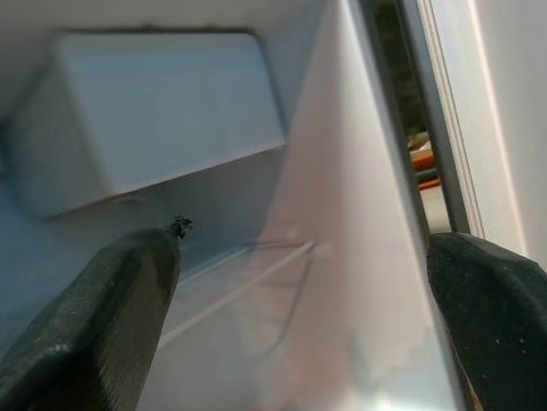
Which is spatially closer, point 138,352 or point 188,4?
point 138,352

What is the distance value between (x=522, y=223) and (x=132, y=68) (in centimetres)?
28.8

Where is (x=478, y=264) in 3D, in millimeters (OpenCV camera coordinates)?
(41, 12, 77)

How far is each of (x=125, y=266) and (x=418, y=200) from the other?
11.15 inches

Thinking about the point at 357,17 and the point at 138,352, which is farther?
the point at 357,17

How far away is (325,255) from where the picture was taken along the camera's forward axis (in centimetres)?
39.6

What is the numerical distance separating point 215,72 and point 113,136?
105 millimetres

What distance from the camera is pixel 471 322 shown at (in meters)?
0.080

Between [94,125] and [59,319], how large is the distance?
0.220m

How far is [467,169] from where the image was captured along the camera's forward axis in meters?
0.281

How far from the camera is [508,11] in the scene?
0.773ft

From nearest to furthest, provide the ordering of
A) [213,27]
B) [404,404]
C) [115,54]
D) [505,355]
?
1. [505,355]
2. [115,54]
3. [213,27]
4. [404,404]

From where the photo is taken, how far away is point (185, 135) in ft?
0.973

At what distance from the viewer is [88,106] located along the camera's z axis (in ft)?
0.812

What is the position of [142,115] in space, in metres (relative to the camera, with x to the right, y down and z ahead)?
(-0.092, -0.063, 0.271)

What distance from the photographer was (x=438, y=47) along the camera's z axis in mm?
269

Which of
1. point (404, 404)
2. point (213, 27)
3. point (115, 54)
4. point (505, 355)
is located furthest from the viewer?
point (404, 404)

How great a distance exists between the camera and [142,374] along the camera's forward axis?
7.7cm

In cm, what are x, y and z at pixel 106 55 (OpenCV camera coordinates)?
(-11.0, -9.9, 25.3)

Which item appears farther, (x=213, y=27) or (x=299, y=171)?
(x=299, y=171)

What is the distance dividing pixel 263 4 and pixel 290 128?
11.4cm

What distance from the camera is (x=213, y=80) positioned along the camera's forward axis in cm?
31.7

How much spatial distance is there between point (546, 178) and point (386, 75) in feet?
0.441
